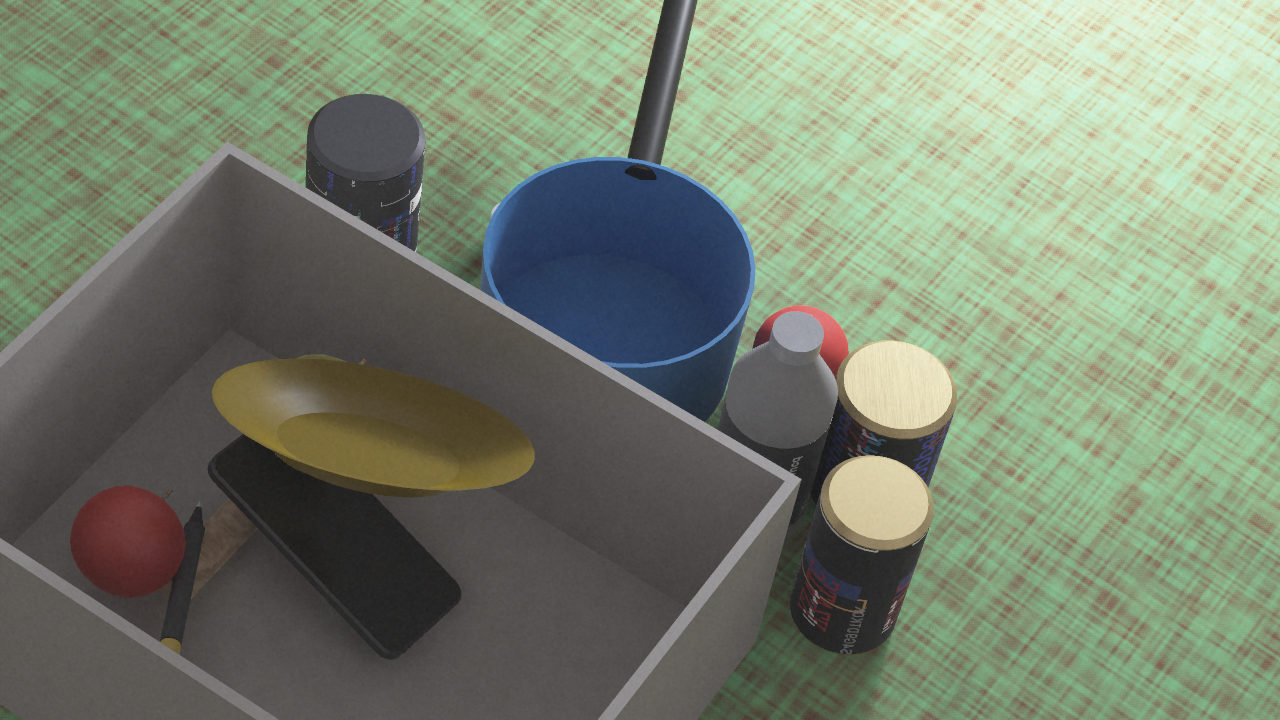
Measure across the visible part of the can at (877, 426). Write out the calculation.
True span ≈ 6.8 cm
Edges: (832, 417), (943, 441)
Apparent span = √((943 - 832)² + (441 - 417)²) = 114 px
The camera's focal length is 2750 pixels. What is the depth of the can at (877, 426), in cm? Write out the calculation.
Distance = focal length · true span / apparent span = 2750 · 6.8 / 114 = 164.0 cm
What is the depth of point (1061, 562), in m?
1.717
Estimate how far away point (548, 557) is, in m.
1.671
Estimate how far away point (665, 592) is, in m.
1.663
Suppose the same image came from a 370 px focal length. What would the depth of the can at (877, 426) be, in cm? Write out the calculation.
Distance = focal length · true span / apparent span = 370 · 6.8 / 114 = 22.1 cm
